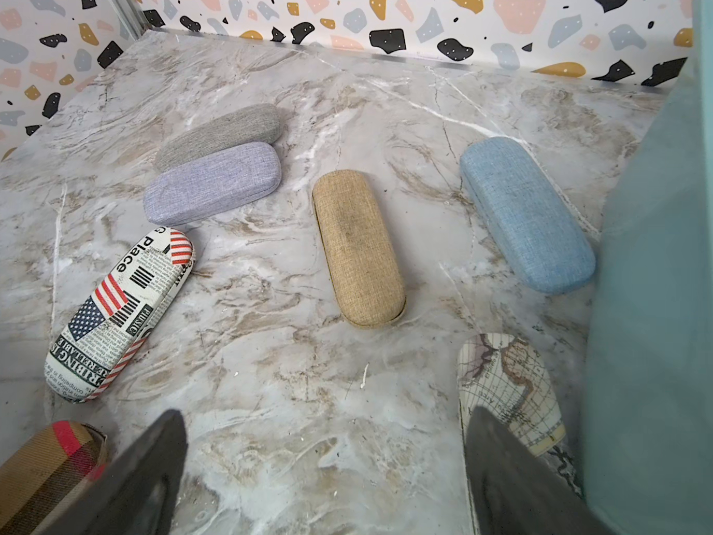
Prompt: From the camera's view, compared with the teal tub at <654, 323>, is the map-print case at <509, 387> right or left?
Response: left

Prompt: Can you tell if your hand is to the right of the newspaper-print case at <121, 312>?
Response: yes

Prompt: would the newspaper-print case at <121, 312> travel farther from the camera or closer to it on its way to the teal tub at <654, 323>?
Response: closer

